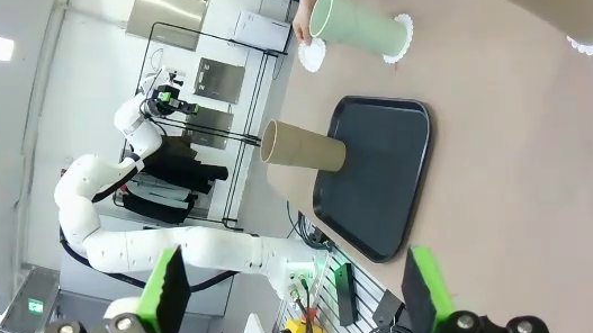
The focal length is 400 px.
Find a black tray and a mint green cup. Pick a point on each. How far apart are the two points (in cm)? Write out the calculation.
Black tray: pixel (365, 200), depth ≈ 70.0 cm
Mint green cup: pixel (342, 20), depth ≈ 64.1 cm
Offset in the image plane ≈ 30.9 cm
Depth offset = 70.0 - 64.1 = 5.9 cm
Distance = √(offset in the image plane² + depth offset²) = √(30.9² + 5.9²) = 31.5 cm
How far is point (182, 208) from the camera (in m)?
4.269
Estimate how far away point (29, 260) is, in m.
4.324
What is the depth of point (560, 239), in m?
0.325
